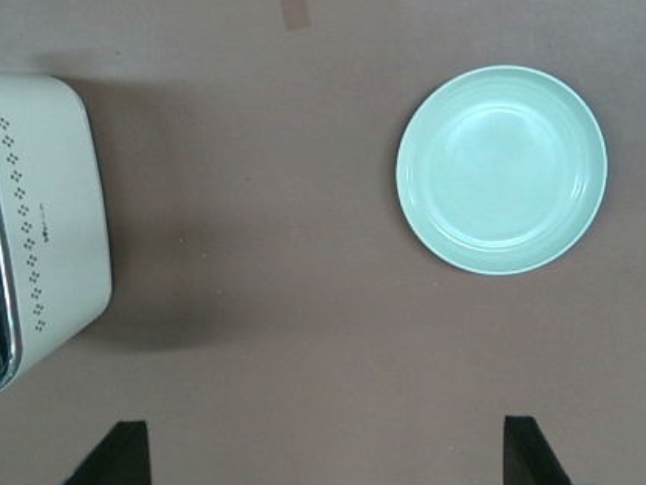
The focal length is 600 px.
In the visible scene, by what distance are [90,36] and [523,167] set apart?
435 millimetres

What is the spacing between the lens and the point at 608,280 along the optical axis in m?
0.587

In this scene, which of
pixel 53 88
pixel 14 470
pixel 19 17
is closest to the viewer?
pixel 53 88

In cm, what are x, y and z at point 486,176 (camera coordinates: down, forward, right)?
(-6.4, 56.8, 15.8)

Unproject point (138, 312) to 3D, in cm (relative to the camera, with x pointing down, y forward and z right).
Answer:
(7.2, 64.1, -19.0)

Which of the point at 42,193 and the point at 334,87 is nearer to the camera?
the point at 42,193

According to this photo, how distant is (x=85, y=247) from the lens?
1.835 feet

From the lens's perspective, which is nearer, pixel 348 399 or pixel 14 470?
pixel 348 399

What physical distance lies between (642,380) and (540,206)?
22.1 cm

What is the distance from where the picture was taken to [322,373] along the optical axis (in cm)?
63.8

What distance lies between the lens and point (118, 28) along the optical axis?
0.575 metres

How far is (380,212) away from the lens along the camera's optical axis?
593 millimetres

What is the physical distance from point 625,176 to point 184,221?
1.441 ft

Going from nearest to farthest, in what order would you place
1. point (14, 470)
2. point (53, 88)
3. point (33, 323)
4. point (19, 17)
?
1. point (33, 323)
2. point (53, 88)
3. point (19, 17)
4. point (14, 470)

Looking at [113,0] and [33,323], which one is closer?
[33,323]

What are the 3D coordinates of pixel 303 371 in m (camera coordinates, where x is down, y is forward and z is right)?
(0.134, 0.640, -0.019)

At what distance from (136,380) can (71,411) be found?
8.2 centimetres

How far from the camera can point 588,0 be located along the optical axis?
1.736 ft

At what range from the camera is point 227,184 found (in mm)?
601

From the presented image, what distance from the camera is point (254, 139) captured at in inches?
23.15

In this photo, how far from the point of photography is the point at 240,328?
2.083ft

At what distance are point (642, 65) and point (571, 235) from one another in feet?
0.576

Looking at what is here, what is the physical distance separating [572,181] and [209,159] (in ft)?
1.163
